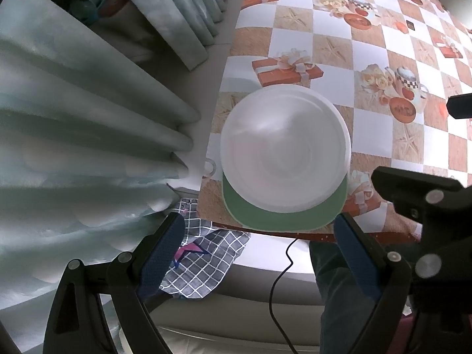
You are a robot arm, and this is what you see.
true width of the white bowl at (x=285, y=149):
12 cm
the white bowl at (x=285, y=149)/the bench at (x=242, y=317) closer to camera:
the white bowl
